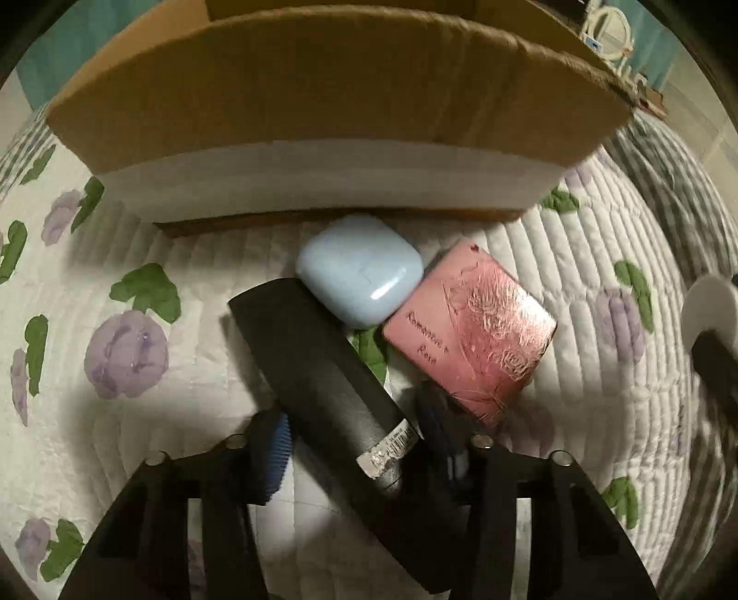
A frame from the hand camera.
> Do you see a pink rose-printed case anywhere?
Yes
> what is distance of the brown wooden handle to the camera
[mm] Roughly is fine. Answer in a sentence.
I can't find the brown wooden handle in this picture.
